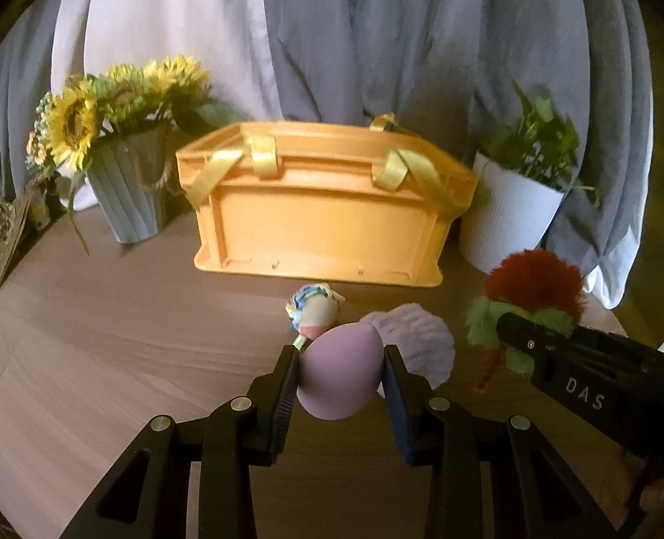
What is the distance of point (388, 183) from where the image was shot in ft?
0.725

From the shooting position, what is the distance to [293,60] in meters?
0.347

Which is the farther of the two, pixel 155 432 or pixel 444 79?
pixel 444 79

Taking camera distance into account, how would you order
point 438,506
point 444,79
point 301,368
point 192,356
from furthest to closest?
point 444,79 → point 192,356 → point 301,368 → point 438,506

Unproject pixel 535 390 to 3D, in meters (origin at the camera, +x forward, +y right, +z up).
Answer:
(0.205, 0.208, -0.121)

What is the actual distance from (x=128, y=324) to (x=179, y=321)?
6.3 centimetres

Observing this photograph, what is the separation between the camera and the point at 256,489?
13.6 centimetres

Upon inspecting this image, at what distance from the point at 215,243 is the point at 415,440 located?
26.4cm

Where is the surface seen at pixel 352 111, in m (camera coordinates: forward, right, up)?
(0.378, 0.029, 0.245)

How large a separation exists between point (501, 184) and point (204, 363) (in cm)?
36.7

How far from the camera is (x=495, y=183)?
0.919ft

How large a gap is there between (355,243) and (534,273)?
0.591ft

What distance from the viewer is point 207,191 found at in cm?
22.7

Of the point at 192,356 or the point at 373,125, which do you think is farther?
the point at 373,125

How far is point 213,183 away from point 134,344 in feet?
0.563

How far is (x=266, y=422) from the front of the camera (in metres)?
0.070

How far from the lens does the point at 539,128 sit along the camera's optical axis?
23.1cm

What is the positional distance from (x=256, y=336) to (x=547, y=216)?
372 mm

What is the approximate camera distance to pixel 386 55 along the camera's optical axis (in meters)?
0.314

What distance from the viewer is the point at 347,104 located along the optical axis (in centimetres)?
36.9

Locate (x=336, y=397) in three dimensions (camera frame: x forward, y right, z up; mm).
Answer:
(101, 2, -50)

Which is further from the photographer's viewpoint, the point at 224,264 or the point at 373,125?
the point at 373,125

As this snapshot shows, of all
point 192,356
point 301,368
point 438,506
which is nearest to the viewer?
point 438,506
